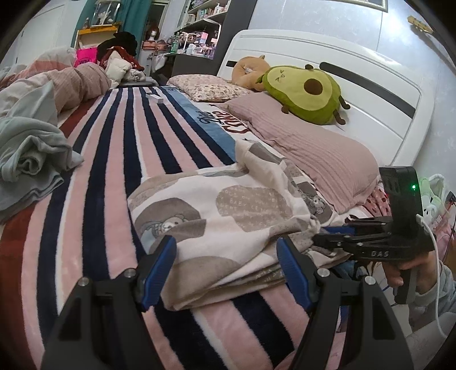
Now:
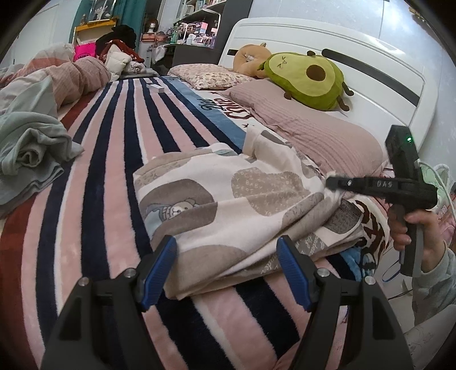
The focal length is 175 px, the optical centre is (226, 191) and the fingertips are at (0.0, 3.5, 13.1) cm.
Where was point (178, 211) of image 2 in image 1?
[169, 227]
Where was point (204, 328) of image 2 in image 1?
[204, 339]
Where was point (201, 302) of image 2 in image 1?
[200, 315]
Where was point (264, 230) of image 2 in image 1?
[253, 242]
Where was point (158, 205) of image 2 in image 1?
[151, 223]
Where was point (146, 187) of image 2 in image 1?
[138, 208]
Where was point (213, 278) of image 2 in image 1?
[209, 288]
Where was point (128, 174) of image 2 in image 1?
[127, 188]
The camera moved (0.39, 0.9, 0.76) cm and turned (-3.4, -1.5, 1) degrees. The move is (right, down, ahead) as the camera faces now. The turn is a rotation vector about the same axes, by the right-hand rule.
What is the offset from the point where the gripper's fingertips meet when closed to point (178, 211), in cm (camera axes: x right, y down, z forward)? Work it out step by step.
Same point in image 1: (169, 227)
Lens distortion: small
Without the rotation = (169, 227) rotated by (3.4, 1.5, -1) degrees = (175, 217)
Disparity in y = 217 - 211 = 6 px, too small to triangulate
Estimated depth ≈ 14.7 cm
Right of the camera ≈ -4.2 cm
Down from the camera ≈ 1.7 cm
Offset = (right, down, depth) - fingertips = (-4.2, 1.7, 14.7) - (0.0, 3.5, 13.1) = (-4.2, -1.8, 1.6) cm
If I closed now, would that point be between the fingertips? no
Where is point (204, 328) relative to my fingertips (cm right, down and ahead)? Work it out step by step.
Same point in image 1: (204, 339)
Lens distortion: too large to triangulate
Estimated depth ≈ 11.3 cm
Right of the camera ≈ -1.8 cm
Down from the camera ≈ 11.4 cm
Offset = (right, down, depth) - fingertips = (-1.8, 11.4, 11.3) - (0.0, 3.5, 13.1) = (-1.8, 7.9, -1.8) cm
If I closed now, would that point be between the fingertips? no
